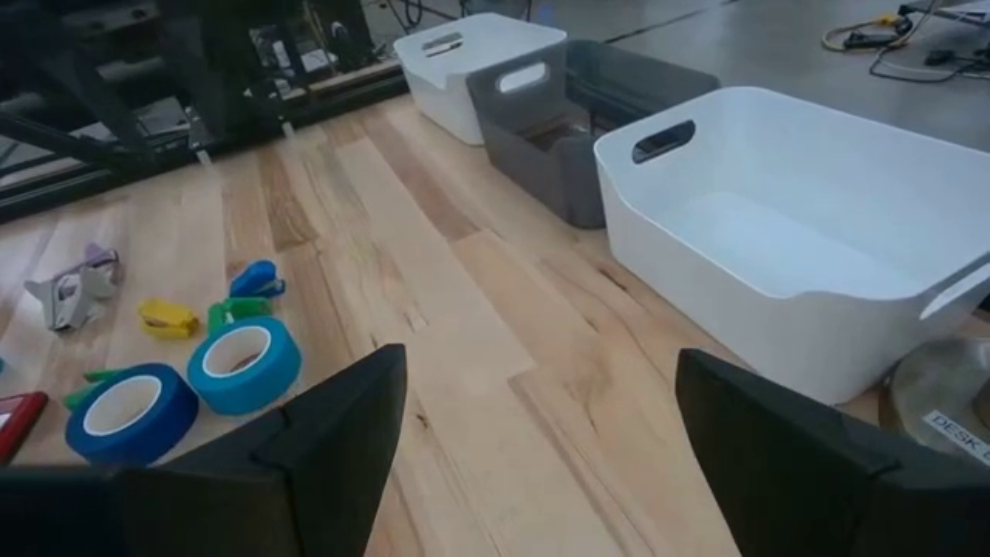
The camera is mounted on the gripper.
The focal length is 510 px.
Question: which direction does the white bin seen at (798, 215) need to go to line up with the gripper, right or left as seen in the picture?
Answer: Left

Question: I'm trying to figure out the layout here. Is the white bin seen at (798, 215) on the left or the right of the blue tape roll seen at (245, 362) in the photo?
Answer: Right

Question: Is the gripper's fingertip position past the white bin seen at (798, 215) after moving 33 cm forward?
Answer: Yep

